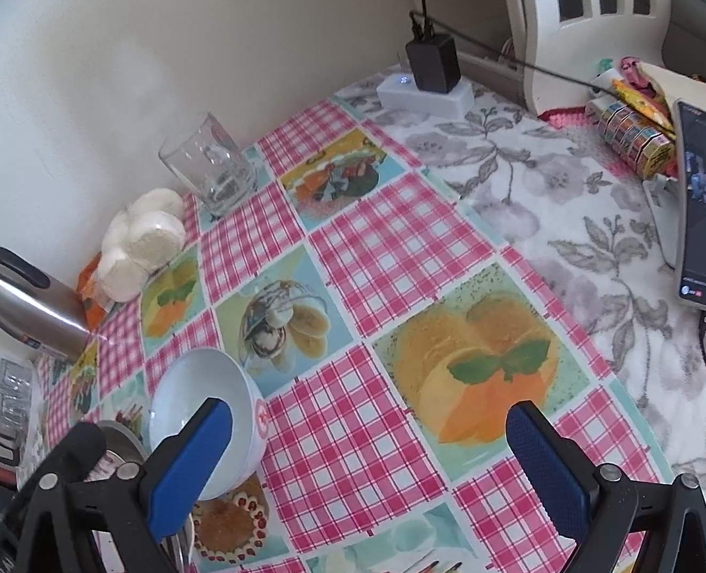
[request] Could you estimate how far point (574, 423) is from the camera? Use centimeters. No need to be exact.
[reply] 16
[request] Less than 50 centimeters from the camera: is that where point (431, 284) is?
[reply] Yes.
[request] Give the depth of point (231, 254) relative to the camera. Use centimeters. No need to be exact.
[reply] 34
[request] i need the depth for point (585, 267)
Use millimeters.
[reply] 204
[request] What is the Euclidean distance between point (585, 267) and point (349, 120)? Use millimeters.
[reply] 325
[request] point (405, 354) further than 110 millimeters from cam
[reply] Yes.
